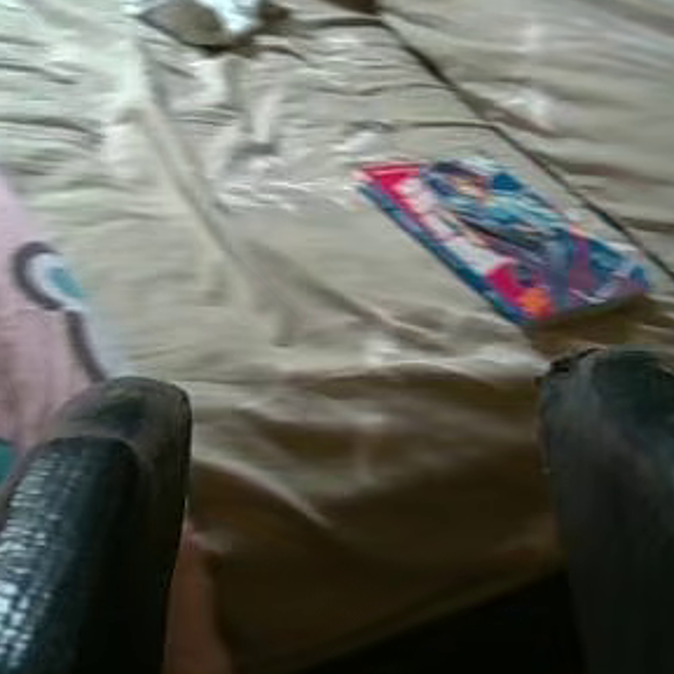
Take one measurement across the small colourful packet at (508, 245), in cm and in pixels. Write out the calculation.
Actual size: about 23.0 cm
Edge pixels: (384, 167), (607, 308)
Size in pixels = sqrt((607 - 384)^2 + (308 - 167)^2) = 264 px
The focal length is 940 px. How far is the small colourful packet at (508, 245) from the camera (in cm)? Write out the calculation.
Depth = focal length * actual size / size in pixels = 940 * 23.0 / 264 = 81.9 cm
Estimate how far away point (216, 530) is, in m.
0.524
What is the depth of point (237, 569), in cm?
54.0
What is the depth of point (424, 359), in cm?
63.3
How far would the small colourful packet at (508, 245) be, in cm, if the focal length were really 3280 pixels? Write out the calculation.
Depth = focal length * actual size / size in pixels = 3280 * 23.0 / 264 = 285.8 cm
